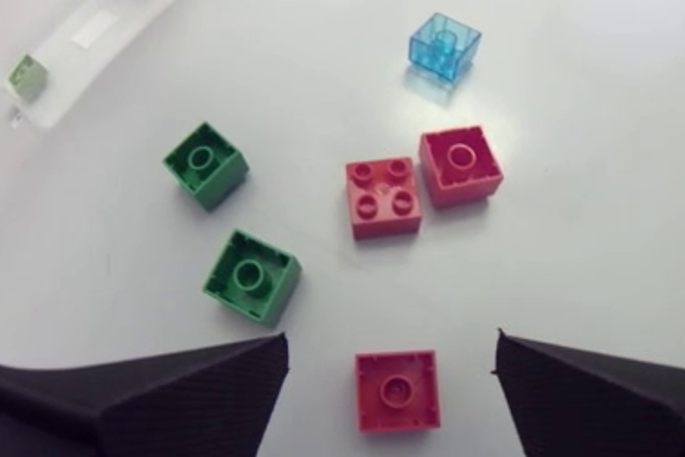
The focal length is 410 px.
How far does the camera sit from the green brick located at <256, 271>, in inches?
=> 6.8
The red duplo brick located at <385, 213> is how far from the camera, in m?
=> 0.182
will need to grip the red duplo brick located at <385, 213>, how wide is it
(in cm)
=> 3.2
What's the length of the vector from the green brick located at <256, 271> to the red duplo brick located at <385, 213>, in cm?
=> 6.3
